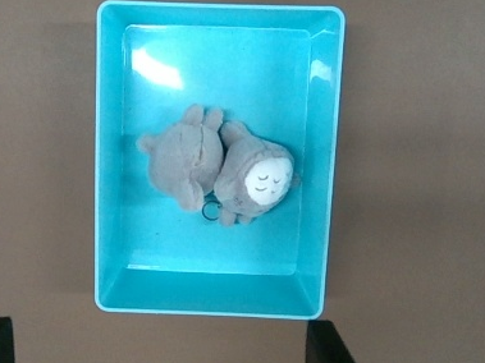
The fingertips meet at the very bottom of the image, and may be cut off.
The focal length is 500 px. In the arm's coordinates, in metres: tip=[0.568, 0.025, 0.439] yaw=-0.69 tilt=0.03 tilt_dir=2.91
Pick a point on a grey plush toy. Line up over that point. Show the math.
Grey plush toy: pixel (188, 152)
Where the gripper would land: (190, 185)
Error right in the picture ≈ -0.001 m
Error up in the picture ≈ 0.034 m
Picture right, in the arm's axes = (cos(yaw), sin(yaw)) = (cos(-0.69), sin(-0.69)) = (0.771, -0.637)
Picture up, in the arm's axes = (-sin(yaw), cos(yaw)) = (0.637, 0.771)
Move = error right × picture right + error up × picture up = -0.001 × (0.771, -0.637) + 0.034 × (0.637, 0.771) = (0.021, 0.027) m
New position = tip + move = (0.568, 0.025) + (0.021, 0.027) = (0.589, 0.052) m
Distance to move = √(0.021² + 0.027²) = 0.034 m
Lined up before moving (within 0.02 m)? 0.034 ≥ 0.02, so no
